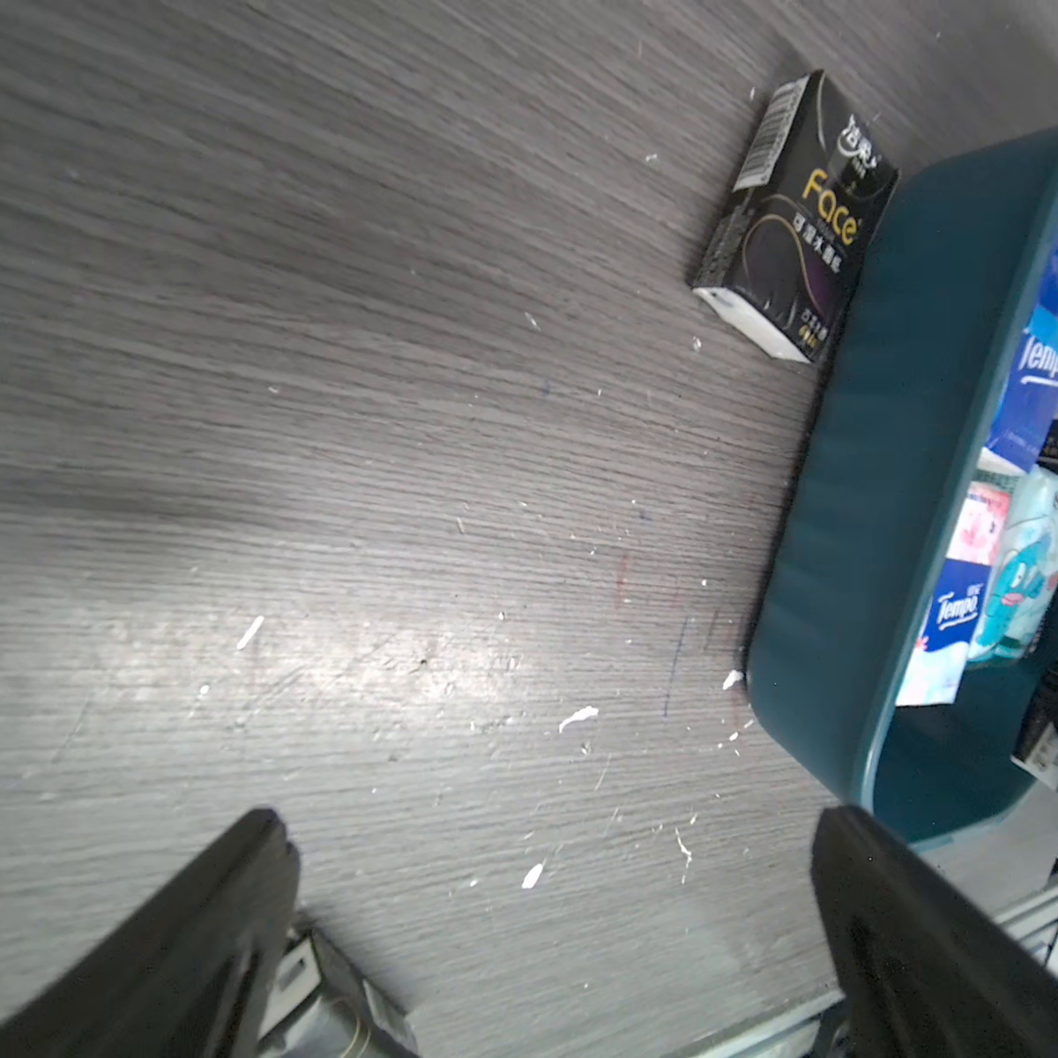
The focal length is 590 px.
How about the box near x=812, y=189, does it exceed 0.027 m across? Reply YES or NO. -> YES
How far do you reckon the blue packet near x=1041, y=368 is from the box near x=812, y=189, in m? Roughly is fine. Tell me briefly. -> roughly 0.09 m
